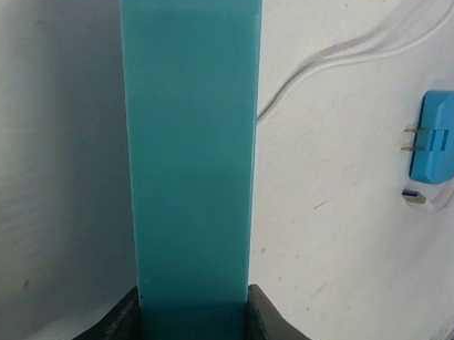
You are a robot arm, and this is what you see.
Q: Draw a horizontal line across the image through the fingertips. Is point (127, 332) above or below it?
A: Below.
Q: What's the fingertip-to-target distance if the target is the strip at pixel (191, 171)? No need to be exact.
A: About 6 cm.
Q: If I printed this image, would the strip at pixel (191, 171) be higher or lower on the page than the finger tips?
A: Higher.
